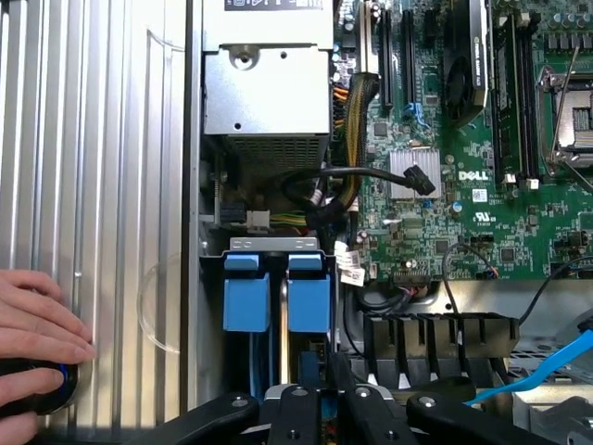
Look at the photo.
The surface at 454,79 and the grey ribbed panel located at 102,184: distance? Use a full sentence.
The distance separating the surface at 454,79 and the grey ribbed panel located at 102,184 is roughly 13.1 inches.

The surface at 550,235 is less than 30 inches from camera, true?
Yes.

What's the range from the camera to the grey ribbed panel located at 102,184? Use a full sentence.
The range from the camera to the grey ribbed panel located at 102,184 is 14.0 inches.

